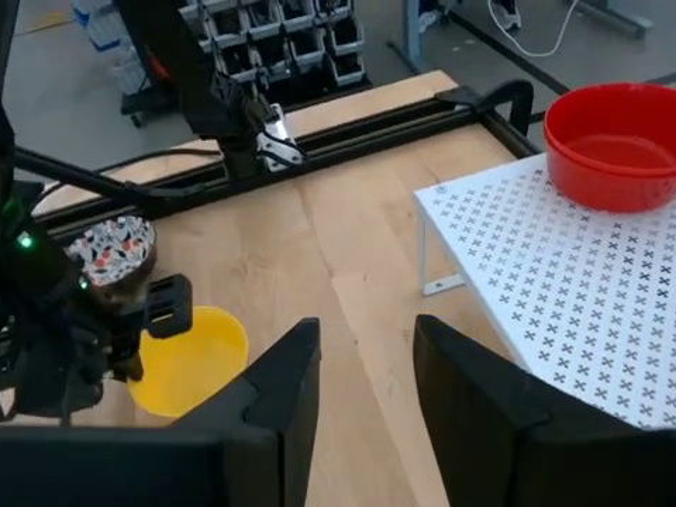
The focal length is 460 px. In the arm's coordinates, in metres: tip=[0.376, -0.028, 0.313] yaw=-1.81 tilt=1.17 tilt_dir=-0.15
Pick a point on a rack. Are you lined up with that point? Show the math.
Rack: at (599, 310)
Where the gripper would land if lowered straight down: below the picture
Offset right in the picture: about 0.142 m
Offset up in the picture: about 0.127 m
Picture right, in the arm's axes = (cos(yaw), sin(yaw)) = (cos(-1.81), sin(-1.81)) = (-0.237, -0.972)
Picture up, in the arm's axes = (-sin(yaw), cos(yaw)) = (0.972, -0.237)
Move = offset right * picture right + offset up * picture up = 0.142 * (-0.237, -0.972) + 0.127 * (0.972, -0.237) = (0.090, -0.168) m
Target = tip + move = (0.376, -0.028) + (0.090, -0.168) = (0.466, -0.196) m
Length of the move = sqrt(0.090^2 + (-0.168)^2) = 0.191 m
Lined up (within 0.02 m)? 0.191 >= 0.02, so no
